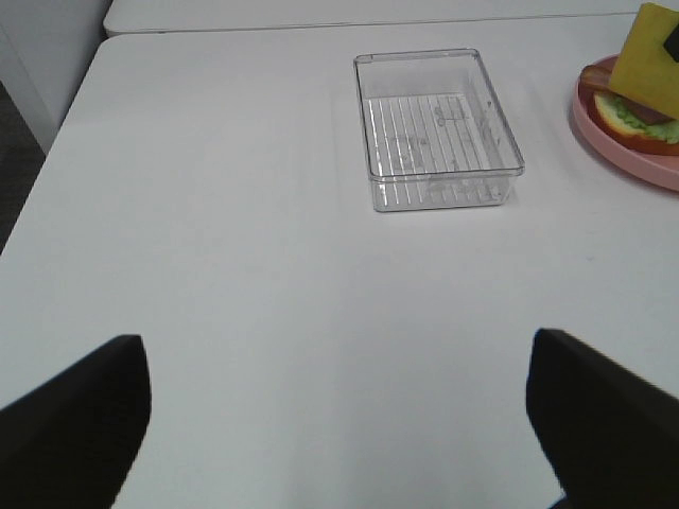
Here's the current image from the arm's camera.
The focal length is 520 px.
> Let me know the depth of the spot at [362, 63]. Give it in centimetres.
The spot at [362, 63] lies at roughly 56.2 centimetres from the camera.
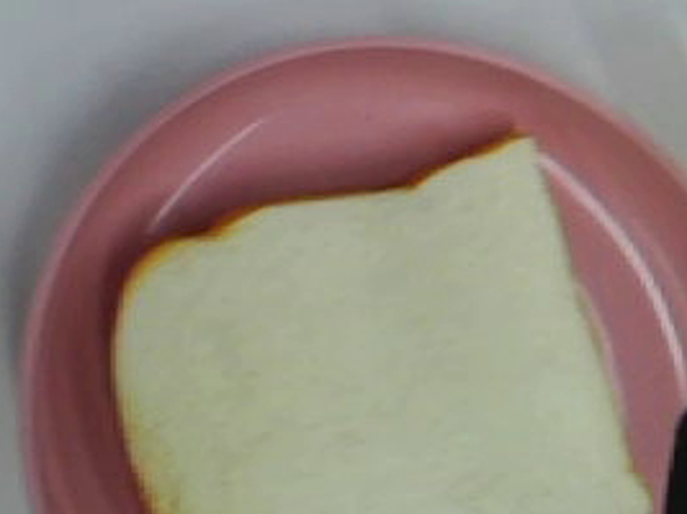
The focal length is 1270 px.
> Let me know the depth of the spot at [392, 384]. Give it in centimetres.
The spot at [392, 384] lies at roughly 34.1 centimetres from the camera.
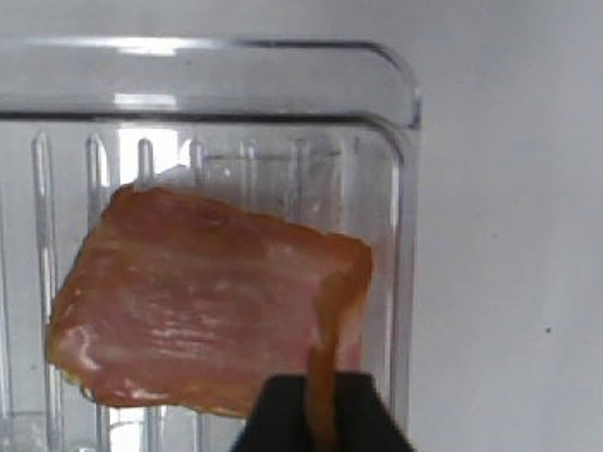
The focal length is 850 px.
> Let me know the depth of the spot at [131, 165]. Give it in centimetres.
The spot at [131, 165] lies at roughly 18.3 centimetres from the camera.
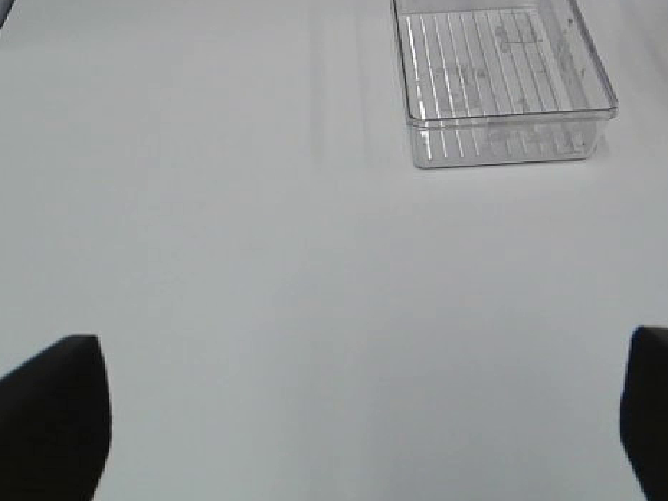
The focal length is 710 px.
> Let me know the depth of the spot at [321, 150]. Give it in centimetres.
The spot at [321, 150] lies at roughly 48.9 centimetres from the camera.
